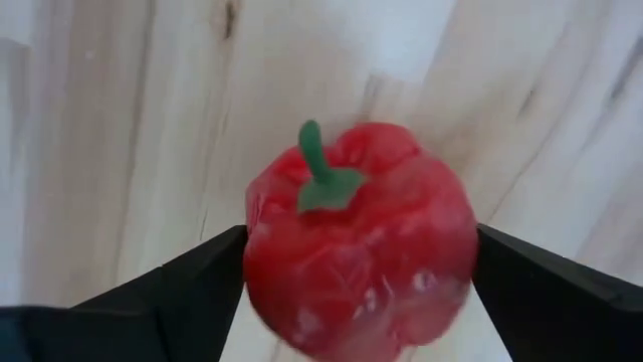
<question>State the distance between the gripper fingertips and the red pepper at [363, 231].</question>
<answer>2.9 centimetres</answer>
